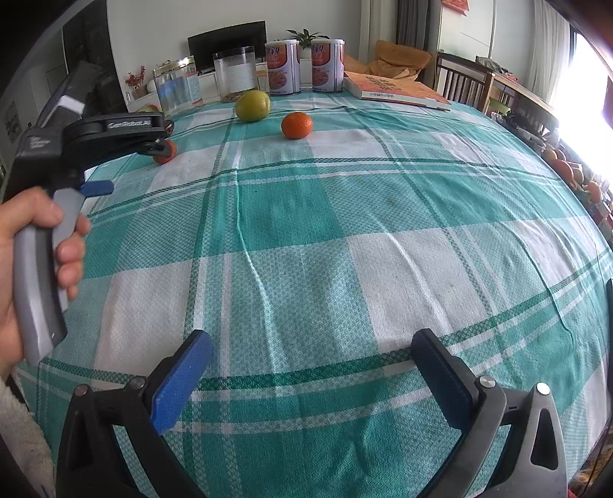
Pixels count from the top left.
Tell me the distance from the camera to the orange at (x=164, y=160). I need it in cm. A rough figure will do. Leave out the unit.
23
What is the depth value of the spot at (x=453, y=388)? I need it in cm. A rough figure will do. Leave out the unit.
6
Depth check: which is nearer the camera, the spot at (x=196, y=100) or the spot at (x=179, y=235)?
spot at (x=179, y=235)
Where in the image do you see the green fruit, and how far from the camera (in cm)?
(x=252, y=106), 26 cm
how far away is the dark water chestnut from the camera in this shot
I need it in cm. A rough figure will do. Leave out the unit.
not in view
